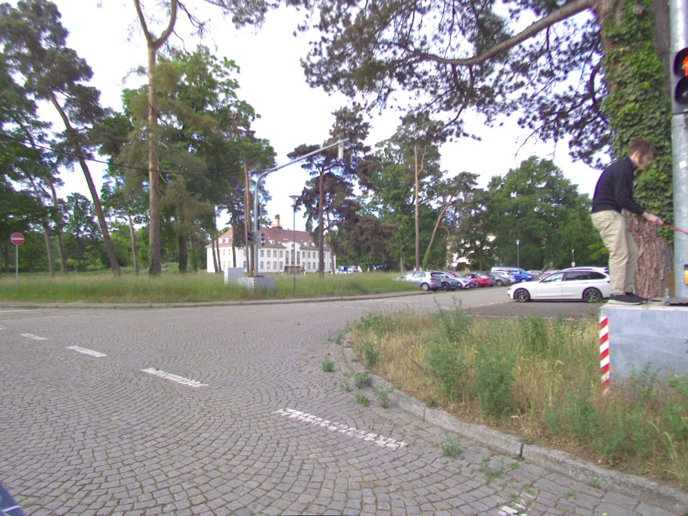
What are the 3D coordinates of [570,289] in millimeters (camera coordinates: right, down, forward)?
(9974, 1338, 19611)

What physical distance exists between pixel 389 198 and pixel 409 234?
754 centimetres

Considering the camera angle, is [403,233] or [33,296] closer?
[33,296]

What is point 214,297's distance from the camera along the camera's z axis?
826 inches

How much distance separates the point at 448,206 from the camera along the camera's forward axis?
7981cm

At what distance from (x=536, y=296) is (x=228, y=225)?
62362 mm

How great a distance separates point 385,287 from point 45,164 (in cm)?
2257

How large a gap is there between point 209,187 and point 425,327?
89.0 ft

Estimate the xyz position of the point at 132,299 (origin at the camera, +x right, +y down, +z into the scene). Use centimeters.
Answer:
(-1001, 193, 1978)

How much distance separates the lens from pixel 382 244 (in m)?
34.4

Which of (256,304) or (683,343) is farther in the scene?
(256,304)

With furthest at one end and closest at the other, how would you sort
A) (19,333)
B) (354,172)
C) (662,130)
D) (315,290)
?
(354,172), (315,290), (19,333), (662,130)

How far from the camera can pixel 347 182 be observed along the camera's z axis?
131ft

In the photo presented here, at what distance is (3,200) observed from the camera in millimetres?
21513

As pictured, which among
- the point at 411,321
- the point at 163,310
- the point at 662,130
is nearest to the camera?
the point at 662,130

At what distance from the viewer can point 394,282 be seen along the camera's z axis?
29401 mm

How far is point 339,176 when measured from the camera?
39.9 m

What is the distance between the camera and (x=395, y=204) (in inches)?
3161

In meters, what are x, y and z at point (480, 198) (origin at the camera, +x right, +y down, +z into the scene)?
(23.98, -10.10, 77.21)

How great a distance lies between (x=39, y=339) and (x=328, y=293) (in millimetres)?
16158

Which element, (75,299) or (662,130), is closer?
(662,130)

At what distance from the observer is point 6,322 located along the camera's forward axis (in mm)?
12361

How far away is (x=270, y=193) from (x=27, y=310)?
45924mm
